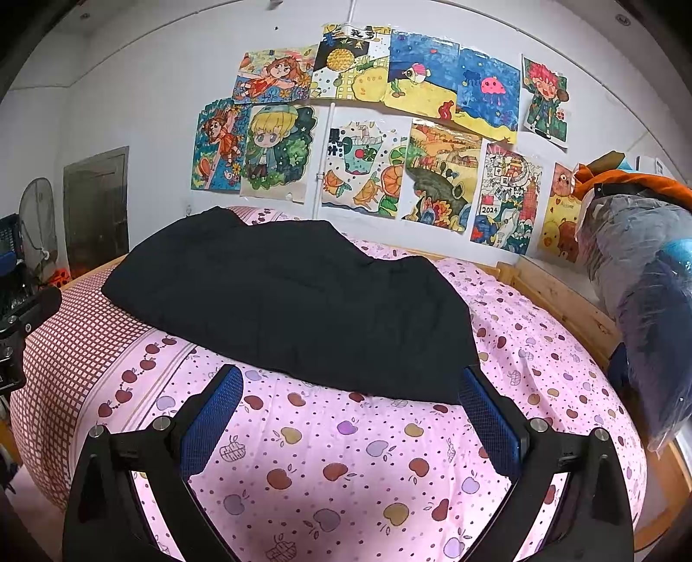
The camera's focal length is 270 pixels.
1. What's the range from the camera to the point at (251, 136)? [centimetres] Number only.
79.6
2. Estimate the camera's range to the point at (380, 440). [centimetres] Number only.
21.0
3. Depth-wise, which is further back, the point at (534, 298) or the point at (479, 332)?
point at (534, 298)
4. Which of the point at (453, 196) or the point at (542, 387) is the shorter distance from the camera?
point at (542, 387)
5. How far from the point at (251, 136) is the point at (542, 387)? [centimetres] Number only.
105.9
